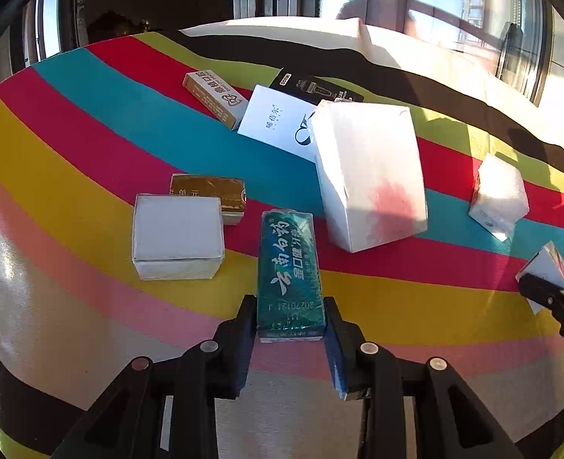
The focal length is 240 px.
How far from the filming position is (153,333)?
10.5 centimetres

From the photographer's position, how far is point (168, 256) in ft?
0.304

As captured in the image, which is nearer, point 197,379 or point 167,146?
point 197,379

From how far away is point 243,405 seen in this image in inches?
3.48

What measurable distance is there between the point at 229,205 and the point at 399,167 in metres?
0.104

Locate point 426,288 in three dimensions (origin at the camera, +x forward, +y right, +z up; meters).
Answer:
(0.131, 0.095, -0.038)

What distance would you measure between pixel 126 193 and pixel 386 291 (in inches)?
6.81

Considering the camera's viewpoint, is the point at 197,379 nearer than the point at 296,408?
Yes

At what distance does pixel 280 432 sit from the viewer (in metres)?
0.079

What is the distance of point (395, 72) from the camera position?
204 millimetres

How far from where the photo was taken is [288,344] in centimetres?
11.1

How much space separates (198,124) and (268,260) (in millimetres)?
133

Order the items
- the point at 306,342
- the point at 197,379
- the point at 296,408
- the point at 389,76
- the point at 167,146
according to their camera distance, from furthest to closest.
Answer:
1. the point at 389,76
2. the point at 167,146
3. the point at 306,342
4. the point at 296,408
5. the point at 197,379

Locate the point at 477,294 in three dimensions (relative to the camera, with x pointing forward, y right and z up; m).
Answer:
(0.124, 0.143, -0.045)

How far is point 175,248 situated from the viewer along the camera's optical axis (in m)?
0.095

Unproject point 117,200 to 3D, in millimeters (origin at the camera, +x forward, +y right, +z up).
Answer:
(119, -101, 19)

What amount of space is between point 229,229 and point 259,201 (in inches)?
1.21

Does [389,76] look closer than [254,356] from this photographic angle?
No

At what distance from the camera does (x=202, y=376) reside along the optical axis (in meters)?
0.061

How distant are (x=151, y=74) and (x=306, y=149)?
0.168 meters

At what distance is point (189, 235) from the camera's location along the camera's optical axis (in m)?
0.101

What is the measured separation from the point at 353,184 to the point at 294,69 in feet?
0.588

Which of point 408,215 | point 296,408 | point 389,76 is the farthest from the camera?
point 389,76
